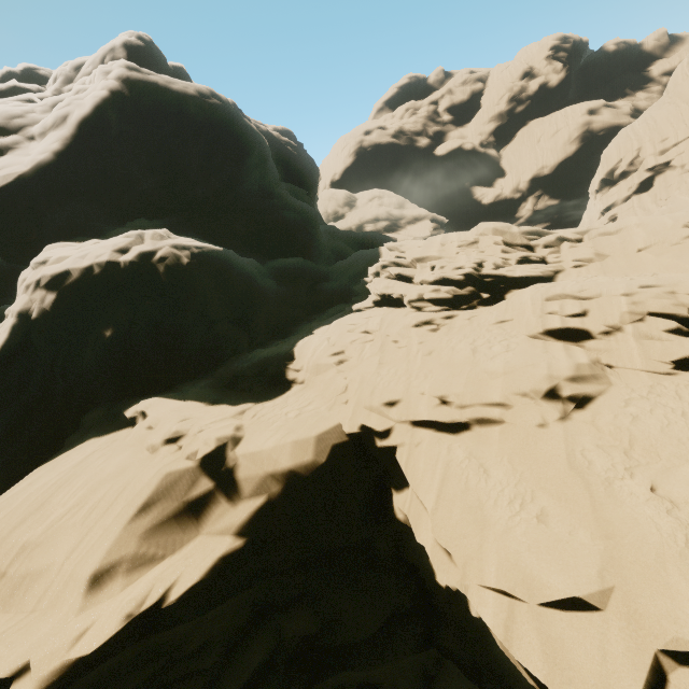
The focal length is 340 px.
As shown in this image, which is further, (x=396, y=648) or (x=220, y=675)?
(x=396, y=648)

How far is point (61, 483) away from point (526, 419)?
12.6 metres

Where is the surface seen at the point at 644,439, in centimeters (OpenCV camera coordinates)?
(560, 178, 644)

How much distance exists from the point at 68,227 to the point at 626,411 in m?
26.3

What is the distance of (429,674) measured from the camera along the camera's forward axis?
11477mm

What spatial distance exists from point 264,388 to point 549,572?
35.7 ft

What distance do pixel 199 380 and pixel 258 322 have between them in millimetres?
6023

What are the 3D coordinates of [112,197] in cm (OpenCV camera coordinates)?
(-1613, -1022, 2395)

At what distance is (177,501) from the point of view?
877 centimetres

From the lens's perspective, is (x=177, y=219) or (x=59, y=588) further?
(x=177, y=219)

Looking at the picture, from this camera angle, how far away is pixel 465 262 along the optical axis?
15.5m

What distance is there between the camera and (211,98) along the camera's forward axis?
29.6 m

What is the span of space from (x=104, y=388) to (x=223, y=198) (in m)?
20.7

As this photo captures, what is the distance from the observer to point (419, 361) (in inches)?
448

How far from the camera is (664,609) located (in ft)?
12.8

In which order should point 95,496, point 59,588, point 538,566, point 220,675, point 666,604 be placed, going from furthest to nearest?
1. point 95,496
2. point 220,675
3. point 59,588
4. point 538,566
5. point 666,604

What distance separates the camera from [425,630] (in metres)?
9.91

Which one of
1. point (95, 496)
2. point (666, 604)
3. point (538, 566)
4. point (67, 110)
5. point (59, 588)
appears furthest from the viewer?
point (67, 110)

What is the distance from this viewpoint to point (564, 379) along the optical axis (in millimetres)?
8344

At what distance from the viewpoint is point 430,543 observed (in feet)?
22.9

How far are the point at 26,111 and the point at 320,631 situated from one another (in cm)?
3891

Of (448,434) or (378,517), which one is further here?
(378,517)

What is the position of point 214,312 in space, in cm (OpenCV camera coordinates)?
(-637, -156, 1691)
